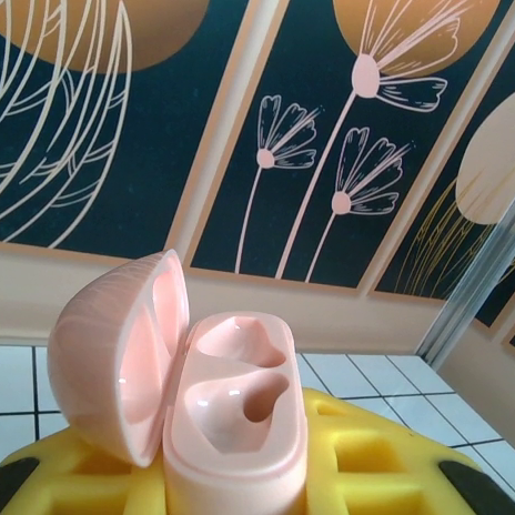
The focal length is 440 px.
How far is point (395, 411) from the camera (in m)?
0.658
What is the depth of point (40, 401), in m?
0.446
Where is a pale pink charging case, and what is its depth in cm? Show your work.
Position in the image: (215, 393)
Endpoints: (51, 382), (299, 382)
Apparent span = 299 - 51 = 248 px
True span ≈ 3.8 cm
Depth = focal length * true span / apparent span = 440 * 3.8 / 248 = 6.7 cm
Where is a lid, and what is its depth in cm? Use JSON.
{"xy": [114, 340], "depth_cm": 5.9}
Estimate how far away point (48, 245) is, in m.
0.494
